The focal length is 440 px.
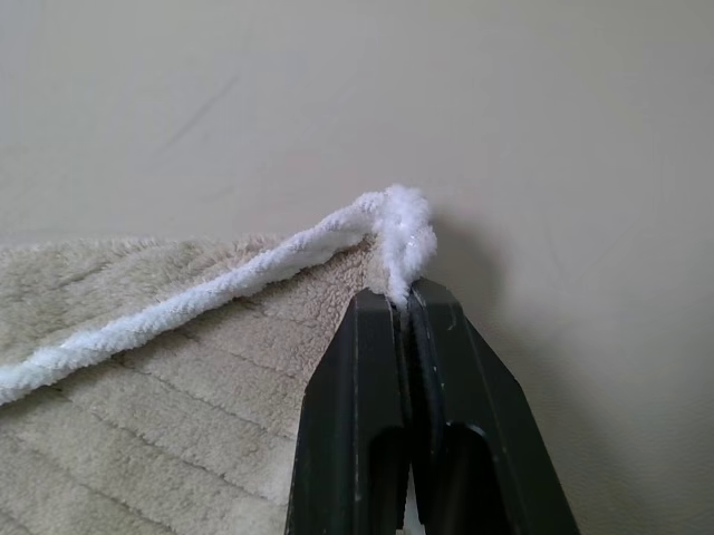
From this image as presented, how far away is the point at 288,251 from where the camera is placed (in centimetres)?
10.3

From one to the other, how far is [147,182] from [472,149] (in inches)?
3.96

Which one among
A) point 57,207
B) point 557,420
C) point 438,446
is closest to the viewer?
point 438,446

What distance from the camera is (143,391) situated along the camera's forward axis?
97mm

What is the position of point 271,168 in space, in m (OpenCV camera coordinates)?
(-0.025, -0.030, 0.134)

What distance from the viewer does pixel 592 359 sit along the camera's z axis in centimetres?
9.8

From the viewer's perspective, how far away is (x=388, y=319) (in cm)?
7.6

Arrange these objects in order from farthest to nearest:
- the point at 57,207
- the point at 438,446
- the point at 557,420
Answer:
the point at 57,207, the point at 557,420, the point at 438,446

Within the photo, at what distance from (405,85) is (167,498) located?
13.5 centimetres

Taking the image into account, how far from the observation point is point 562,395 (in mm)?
95

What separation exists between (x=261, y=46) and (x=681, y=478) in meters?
0.181

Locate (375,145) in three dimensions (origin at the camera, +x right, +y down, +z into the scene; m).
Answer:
(0.007, -0.037, 0.134)

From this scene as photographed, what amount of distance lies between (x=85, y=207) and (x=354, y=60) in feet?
0.337

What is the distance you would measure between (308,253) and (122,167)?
81mm

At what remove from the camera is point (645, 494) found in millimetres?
85

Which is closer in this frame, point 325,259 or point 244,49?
point 325,259

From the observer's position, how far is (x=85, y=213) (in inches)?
5.29

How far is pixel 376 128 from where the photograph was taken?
13.8 centimetres

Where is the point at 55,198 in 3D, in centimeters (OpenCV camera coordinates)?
(-9.6, -2.2, 13.9)

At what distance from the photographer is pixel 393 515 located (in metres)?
0.061

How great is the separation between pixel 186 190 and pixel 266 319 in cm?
5.7

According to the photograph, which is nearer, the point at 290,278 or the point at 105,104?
the point at 290,278

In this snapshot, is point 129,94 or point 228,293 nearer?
point 228,293
